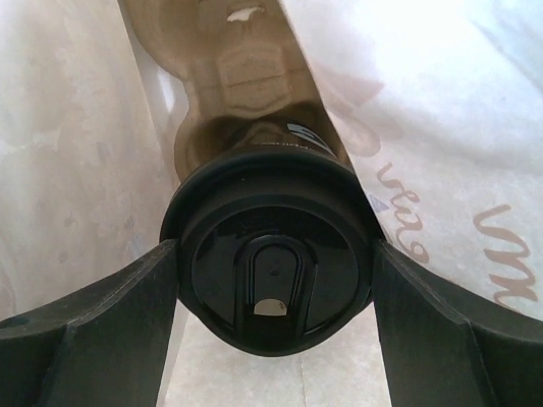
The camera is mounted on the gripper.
Prompt: The surface at 119,349 is how far from the camera?
Response: 92 mm.

Prompt: Compare the surface at 317,162 with the surface at 7,326: which one is closer to the camera?
Response: The surface at 7,326.

Prompt: If you stretched a string from the surface at 186,264 straight to the surface at 119,349, how long would it be?
Response: 51 mm.

Prompt: At what distance from the camera does the surface at 62,325 appear?
Response: 72 mm.

